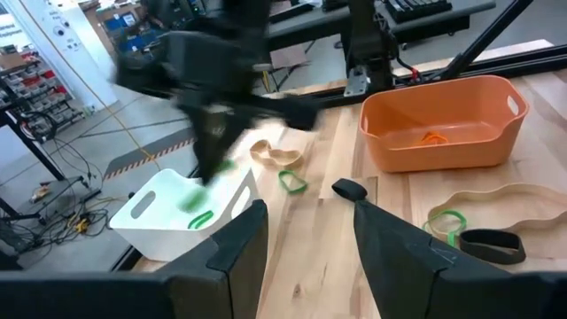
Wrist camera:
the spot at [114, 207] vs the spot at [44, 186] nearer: the spot at [114, 207]
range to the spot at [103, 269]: 1.8 meters
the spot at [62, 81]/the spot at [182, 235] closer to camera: the spot at [182, 235]
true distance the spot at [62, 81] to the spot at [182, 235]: 5.5 meters
